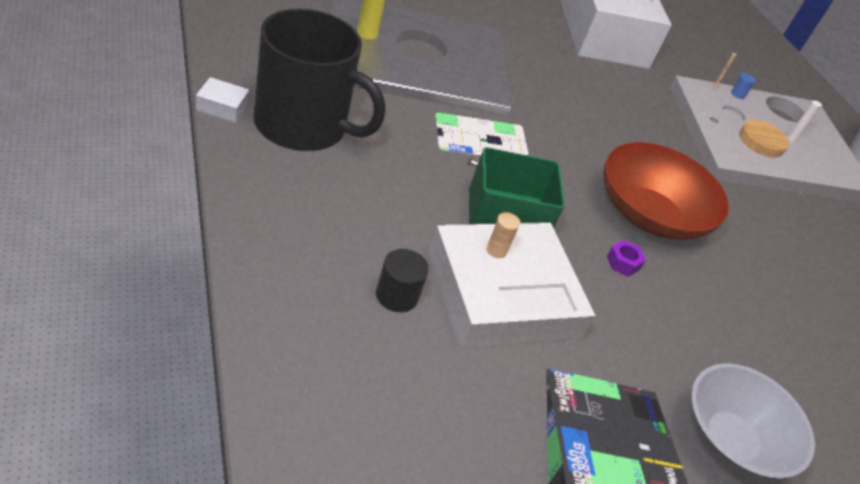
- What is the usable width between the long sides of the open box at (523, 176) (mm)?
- 54 millimeters
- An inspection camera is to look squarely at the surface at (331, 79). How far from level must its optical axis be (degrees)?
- 0°
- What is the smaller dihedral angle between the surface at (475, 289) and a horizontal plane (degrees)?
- 0°
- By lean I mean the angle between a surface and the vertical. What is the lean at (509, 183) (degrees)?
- 0°
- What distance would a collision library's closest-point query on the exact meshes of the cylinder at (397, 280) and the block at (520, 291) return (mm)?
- 18 millimeters
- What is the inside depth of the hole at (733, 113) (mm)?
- 5 millimeters
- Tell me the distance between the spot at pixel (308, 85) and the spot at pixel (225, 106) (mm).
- 89 millimeters
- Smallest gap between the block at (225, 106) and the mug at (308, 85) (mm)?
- 8 millimeters
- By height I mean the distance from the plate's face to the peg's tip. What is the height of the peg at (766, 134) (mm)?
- 10 millimeters
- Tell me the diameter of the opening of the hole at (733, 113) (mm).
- 26 millimeters
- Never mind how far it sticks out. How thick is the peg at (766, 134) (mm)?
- 49 millimeters
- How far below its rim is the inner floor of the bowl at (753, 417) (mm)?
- 25 millimeters
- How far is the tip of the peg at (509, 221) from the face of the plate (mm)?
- 32 millimeters
